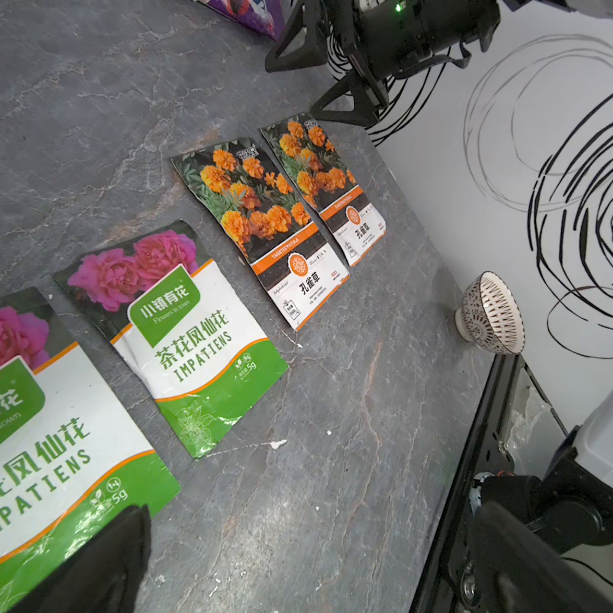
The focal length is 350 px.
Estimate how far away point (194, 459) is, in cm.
23.8
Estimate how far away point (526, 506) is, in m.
0.353
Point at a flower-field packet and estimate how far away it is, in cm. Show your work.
Position in the image: (151, 290)
Edges: (116, 245), (246, 411)
Size in pixels = sqrt((246 - 116)**2 + (411 - 245)**2) = 211 px
True size ~ 14.7 cm
Depth = focal length * true size / size in pixels = 350 * 14.7 / 211 = 24.4 cm
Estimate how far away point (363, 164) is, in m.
0.503
